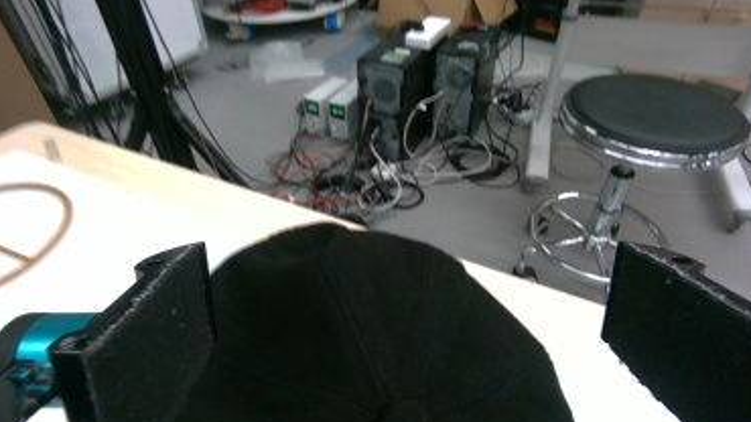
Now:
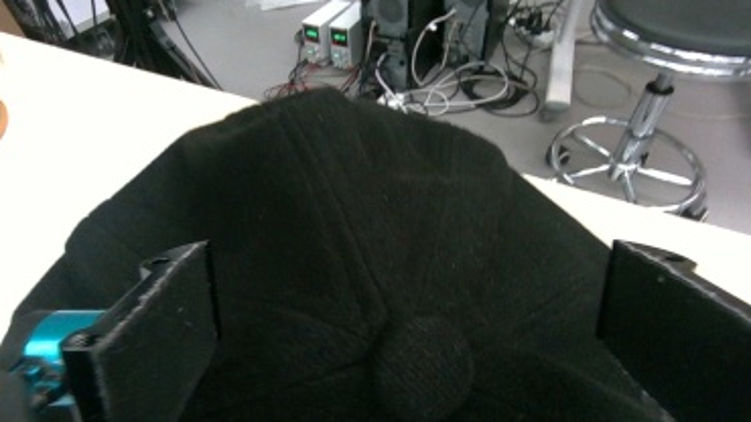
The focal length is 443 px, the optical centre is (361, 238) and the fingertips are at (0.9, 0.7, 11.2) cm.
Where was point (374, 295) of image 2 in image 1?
[378, 386]
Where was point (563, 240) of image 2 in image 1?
[504, 339]
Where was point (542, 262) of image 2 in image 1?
[489, 356]
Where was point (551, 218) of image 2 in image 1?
[498, 322]
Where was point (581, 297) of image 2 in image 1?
[513, 381]
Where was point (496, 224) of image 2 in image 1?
[458, 330]
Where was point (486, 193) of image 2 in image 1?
[452, 306]
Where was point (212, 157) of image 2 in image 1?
[266, 280]
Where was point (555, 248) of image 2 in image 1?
[498, 346]
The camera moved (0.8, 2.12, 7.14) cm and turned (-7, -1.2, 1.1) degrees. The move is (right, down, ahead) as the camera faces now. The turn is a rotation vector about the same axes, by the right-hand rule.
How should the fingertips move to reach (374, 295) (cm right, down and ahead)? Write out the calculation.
Match in image 1: (378, 386)
Lens distortion: small
Without the rotation = (378, 386) rotated by (7, 1.2, -1.1) degrees = (389, 328)
Disparity in y = 328 − 295 = 33 px
Pixels from centre = 328 − 238 = 90 px
Depth = (focal length × move down − pixels from centre × move ahead) ÷ disparity = (443 × 2.12 − 90 × 7.14) ÷ 33 = (939.16 − 642.6) ÷ 33 = 296.56 ÷ 33 = 9.0 cm
Right of the camera = (x − centre x) × depth ÷ focal length = (374 − 361) × 9.0 ÷ 443 = 0.3 cm
Down from the camera = (y − centre y) × depth ÷ focal length = (295 − 238) × 9.0 ÷ 443 = 1.2 cm
From the fingertips = (right, down, depth) − fingertips = (0.3, 1.2, 9.0) − (0.9, 0.7, 11.2) = (-0.6, 0.5, -2.2) cm
Would the fingertips close on that exact spot? yes
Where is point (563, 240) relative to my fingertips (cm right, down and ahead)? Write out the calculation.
Match in image 1: (504, 339)
Lens distortion: small
Without the rotation = (504, 339) rotated by (7, 1.2, -1.1) degrees = (513, 281)
Disparity in x = 513 − 563 = -50 px
Pixels from centre = 513 − 361 = 152 px
Depth = (focal length × move right − pixels from centre × move ahead) ÷ disparity = (443 × 0.8 − 152 × 7.14) ÷ (-50) = (354.4 − 1085.28) ÷ (-50) = -730.88 ÷ (-50) = 14.6 cm
Right of the camera = (x − centre x) × depth ÷ focal length = (563 − 361) × 14.6 ÷ 443 = 6.7 cm
Down from the camera = (y − centre y) × depth ÷ focal length = (240 − 238) × 14.6 ÷ 443 = 0.1 cm
From the fingertips = (right, down, depth) − fingertips = (6.7, 0.1, 14.6) − (0.9, 0.7, 11.2) = (5.8, -0.6, 3.4) cm
Would the fingertips close on that exact spot? no
